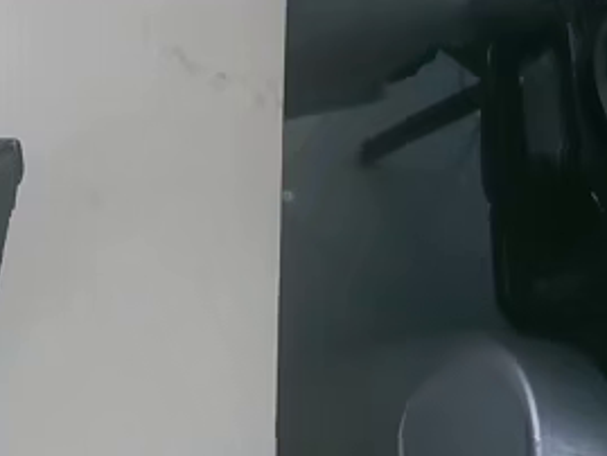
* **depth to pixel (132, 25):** 0.289 m
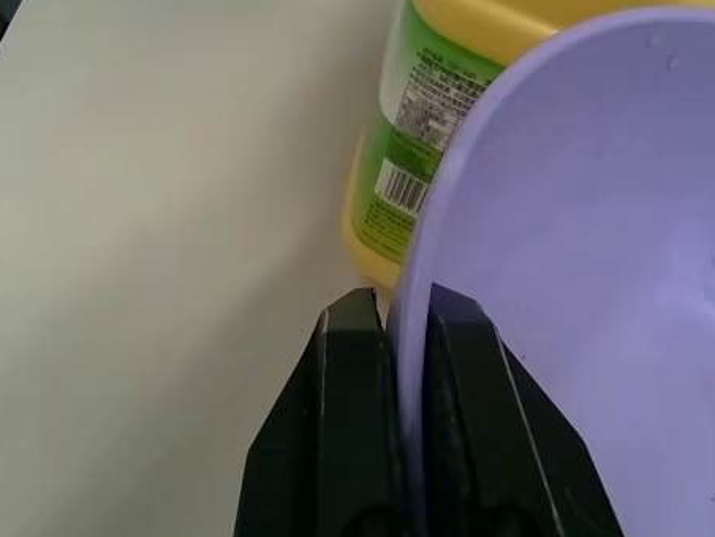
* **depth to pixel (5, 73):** 0.253 m
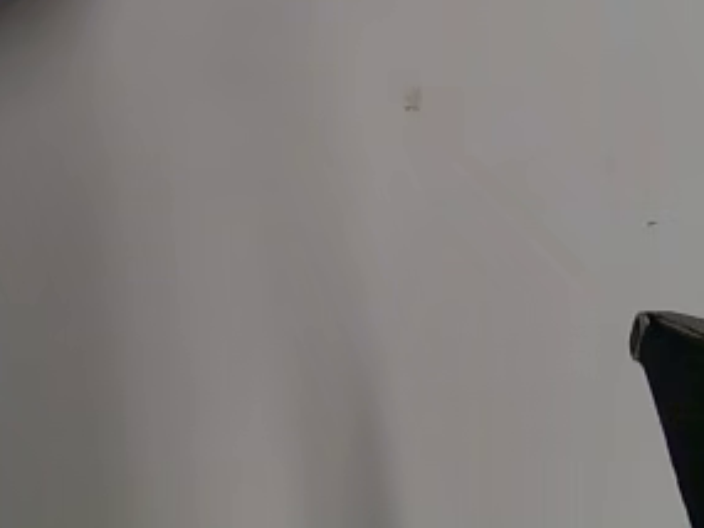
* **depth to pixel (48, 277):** 0.190 m
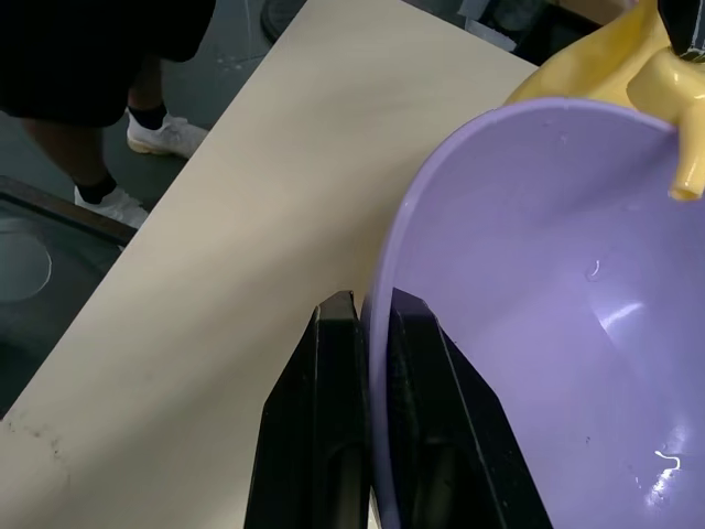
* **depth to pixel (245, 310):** 0.277 m
